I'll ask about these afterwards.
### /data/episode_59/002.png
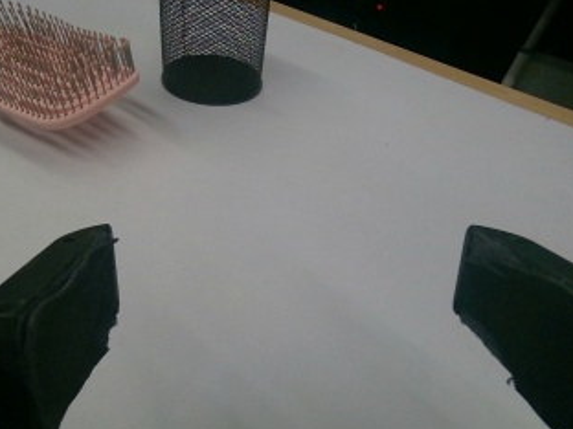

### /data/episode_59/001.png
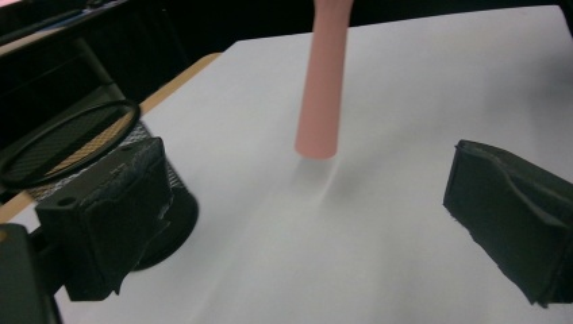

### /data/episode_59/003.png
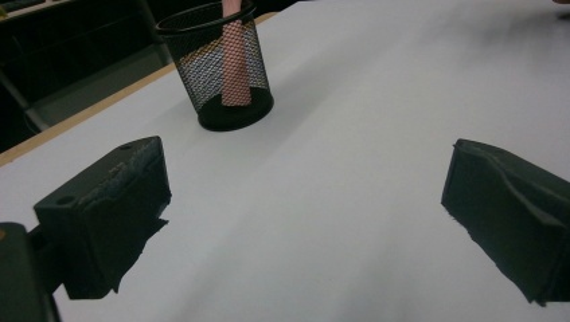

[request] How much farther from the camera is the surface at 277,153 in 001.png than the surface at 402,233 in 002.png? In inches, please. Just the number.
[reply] 2.2
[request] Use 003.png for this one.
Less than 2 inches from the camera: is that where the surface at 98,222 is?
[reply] no
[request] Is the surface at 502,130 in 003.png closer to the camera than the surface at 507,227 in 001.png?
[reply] no
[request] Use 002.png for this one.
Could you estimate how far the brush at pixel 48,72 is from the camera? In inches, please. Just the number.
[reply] 8.8
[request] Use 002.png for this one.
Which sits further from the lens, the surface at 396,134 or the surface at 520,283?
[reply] surface at 396,134
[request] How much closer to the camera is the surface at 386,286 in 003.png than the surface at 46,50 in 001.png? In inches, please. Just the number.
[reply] 32.2
